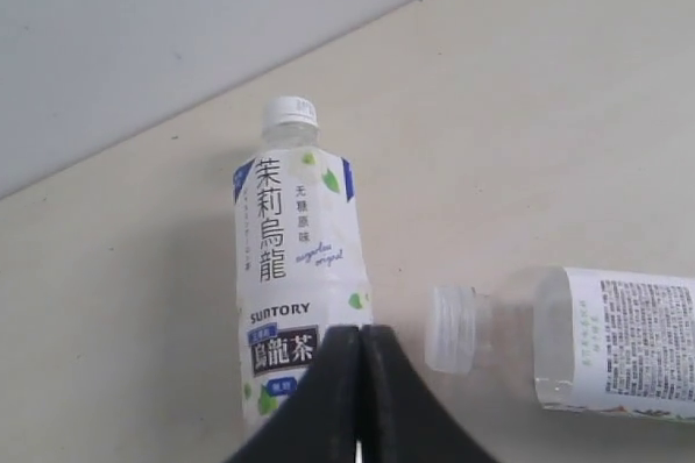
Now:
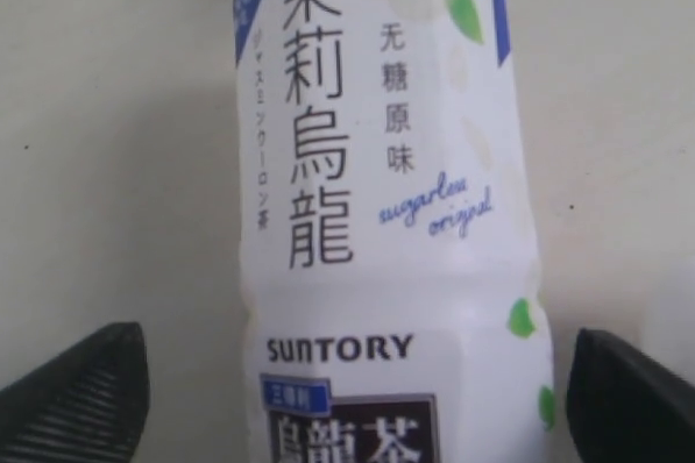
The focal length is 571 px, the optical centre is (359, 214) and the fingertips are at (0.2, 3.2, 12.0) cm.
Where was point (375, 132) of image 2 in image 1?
[294, 227]
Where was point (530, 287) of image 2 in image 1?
[360, 290]
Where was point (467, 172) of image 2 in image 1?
[331, 242]
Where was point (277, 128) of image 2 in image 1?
[254, 228]
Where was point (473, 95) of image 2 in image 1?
[334, 213]
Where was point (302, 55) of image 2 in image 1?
[264, 198]
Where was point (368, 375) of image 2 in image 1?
[292, 319]
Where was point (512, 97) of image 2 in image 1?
[355, 215]
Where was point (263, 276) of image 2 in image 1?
[248, 289]
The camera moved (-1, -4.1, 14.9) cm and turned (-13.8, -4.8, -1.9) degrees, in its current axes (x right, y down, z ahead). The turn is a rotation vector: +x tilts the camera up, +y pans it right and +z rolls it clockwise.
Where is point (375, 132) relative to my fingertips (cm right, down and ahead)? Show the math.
Match in image 1: (294, 227)
Lens distortion: small
Without the rotation = (294, 227) rotated by (13.8, 4.8, 1.9) degrees = (343, 86)
Disparity in y = 86 - 132 = -46 px
Pixels from centre = 86 - 214 = -128 px
Depth = (focal length × move down - pixels from centre × move ahead) / disparity = (571 × (-4.1) - (-128) × 14.9) / (-46) = (-2341.1 - (-1907.2)) / (-46) = -433.9 / (-46) = 9.4 cm
Right of the camera = (x - centre x) × depth / focal length = (375 - 359) × 9.4 / 571 = 0.3 cm
Down from the camera = (y - centre y) × depth / focal length = (132 - 214) × 9.4 / 571 = -1.3 cm
From the fingertips = (right, down, depth) - fingertips = (0.3, -1.3, 9.4) - (0.2, 3.2, 12.0) = (0.1, -4.5, -2.6) cm
Between the fingers? no
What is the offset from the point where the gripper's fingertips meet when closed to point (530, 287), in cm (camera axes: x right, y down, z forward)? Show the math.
Match in image 1: (360, 290)
Lens distortion: small
Without the rotation = (360, 290) rotated by (13.8, 4.8, 1.9) degrees = (408, 153)
Disparity in y = 153 - 287 = -134 px
Pixels from centre = 153 - 214 = -61 px
Depth = (focal length × move down - pixels from centre × move ahead) / disparity = (571 × (-4.1) - (-61) × 14.9) / (-134) = (-2341.1 - (-908.9)) / (-134) = -1432.2 / (-134) = 10.7 cm
Right of the camera = (x - centre x) × depth / focal length = (530 - 359) × 10.7 / 571 = 3.2 cm
Down from the camera = (y - centre y) × depth / focal length = (287 - 214) × 10.7 / 571 = 1.4 cm
From the fingertips = (right, down, depth) - fingertips = (3.2, 1.4, 10.7) - (0.2, 3.2, 12.0) = (3.0, -1.8, -1.3) cm
Between the fingers? no
